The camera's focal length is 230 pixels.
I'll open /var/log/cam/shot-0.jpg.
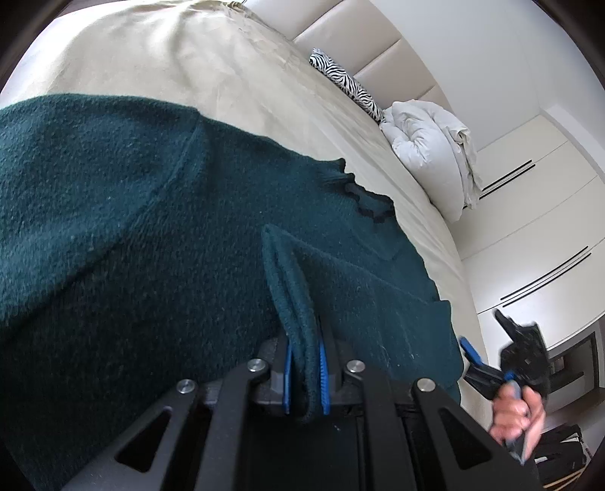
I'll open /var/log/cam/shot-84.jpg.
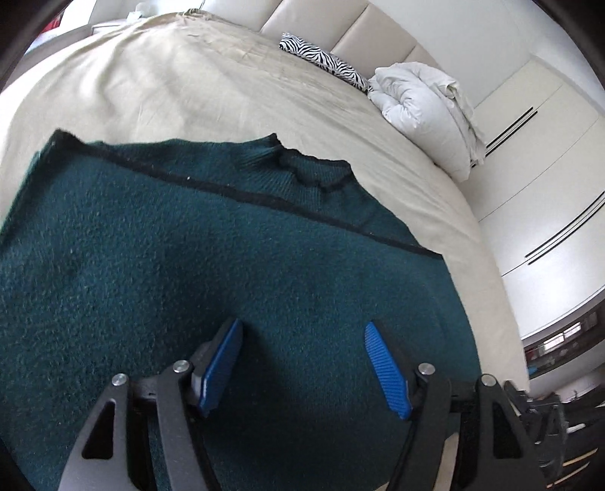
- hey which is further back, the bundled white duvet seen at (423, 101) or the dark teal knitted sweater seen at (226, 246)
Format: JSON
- {"estimate": "bundled white duvet"}
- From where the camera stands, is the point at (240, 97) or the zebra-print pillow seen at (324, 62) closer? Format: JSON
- {"estimate": "point at (240, 97)"}
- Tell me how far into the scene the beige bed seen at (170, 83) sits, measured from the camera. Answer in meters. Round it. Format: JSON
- {"estimate_m": 0.20}
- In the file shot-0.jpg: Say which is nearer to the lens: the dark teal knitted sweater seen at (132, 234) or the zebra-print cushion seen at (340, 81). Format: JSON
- {"estimate": "dark teal knitted sweater"}
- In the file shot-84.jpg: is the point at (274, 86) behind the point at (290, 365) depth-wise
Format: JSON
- {"estimate": true}
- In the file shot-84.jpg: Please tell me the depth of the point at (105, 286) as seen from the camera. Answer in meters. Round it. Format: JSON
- {"estimate_m": 0.08}
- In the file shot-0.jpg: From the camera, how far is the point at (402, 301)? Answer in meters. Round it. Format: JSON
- {"estimate_m": 0.22}
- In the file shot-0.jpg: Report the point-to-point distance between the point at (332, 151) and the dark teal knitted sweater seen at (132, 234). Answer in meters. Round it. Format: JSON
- {"estimate_m": 0.30}
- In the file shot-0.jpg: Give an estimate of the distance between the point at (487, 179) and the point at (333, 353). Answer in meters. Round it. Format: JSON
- {"estimate_m": 2.48}
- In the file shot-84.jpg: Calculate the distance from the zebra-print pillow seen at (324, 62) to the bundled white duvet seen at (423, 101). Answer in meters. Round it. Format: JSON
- {"estimate_m": 0.58}
